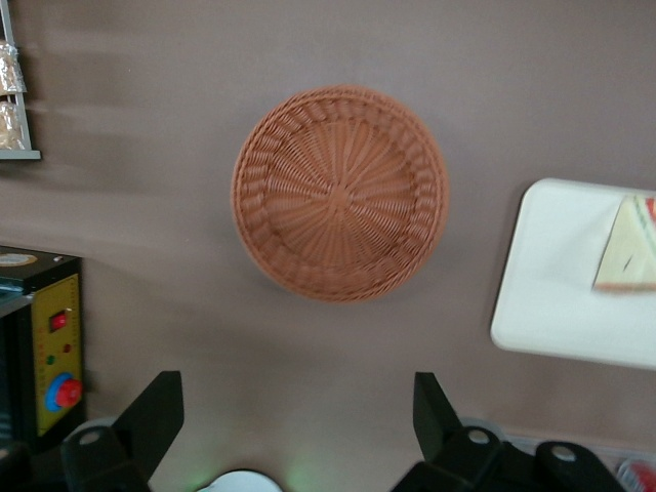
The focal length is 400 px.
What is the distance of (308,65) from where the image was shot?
21.58 inches

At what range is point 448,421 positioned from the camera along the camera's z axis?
11.4cm

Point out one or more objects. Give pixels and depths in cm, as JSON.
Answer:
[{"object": "black machine", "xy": [40, 338], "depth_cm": 55.9}, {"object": "reddish-brown wicker basket", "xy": [340, 193], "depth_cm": 58.0}, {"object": "tray", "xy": [555, 296], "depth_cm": 61.1}]

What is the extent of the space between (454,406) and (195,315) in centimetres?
45.8

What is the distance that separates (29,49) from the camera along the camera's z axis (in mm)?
559

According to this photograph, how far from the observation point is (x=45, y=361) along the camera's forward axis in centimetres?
57.5

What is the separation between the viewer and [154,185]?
1.964ft

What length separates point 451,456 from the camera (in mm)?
96

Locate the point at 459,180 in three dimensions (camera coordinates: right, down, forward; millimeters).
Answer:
(187, -102, 578)

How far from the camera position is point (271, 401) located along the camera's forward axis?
0.68 metres

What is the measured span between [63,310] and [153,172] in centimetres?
25.0

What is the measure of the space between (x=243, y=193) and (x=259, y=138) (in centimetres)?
7.7

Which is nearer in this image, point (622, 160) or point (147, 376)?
point (622, 160)

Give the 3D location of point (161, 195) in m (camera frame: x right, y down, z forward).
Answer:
(-0.257, -0.085, 0.602)

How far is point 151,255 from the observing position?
0.63 meters

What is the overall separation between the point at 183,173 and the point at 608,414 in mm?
787

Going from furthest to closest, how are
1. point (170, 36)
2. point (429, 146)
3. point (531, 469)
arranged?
point (170, 36), point (429, 146), point (531, 469)

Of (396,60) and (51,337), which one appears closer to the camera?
(396,60)
